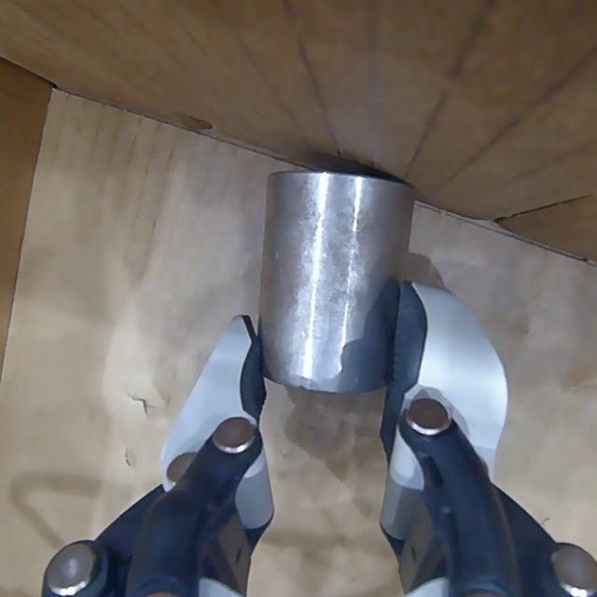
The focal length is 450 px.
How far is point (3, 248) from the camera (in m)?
0.145
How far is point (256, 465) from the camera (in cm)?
8.5
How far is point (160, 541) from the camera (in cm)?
6.7
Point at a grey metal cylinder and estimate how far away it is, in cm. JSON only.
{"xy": [335, 235], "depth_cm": 11.0}
